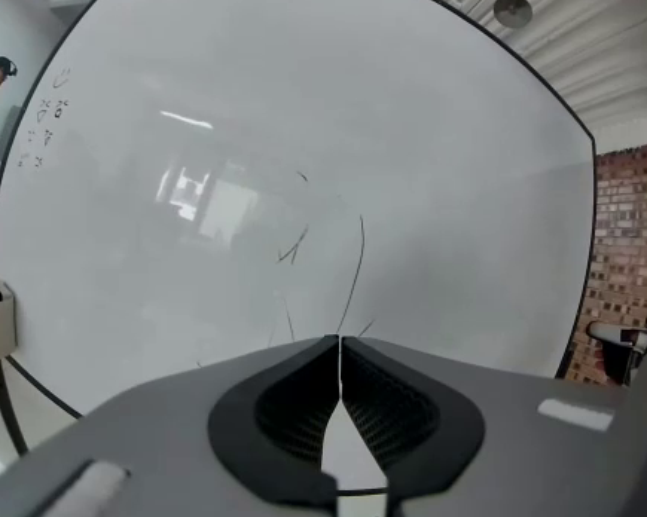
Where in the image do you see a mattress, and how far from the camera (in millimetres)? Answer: I can't tell, because I don't see any mattress.
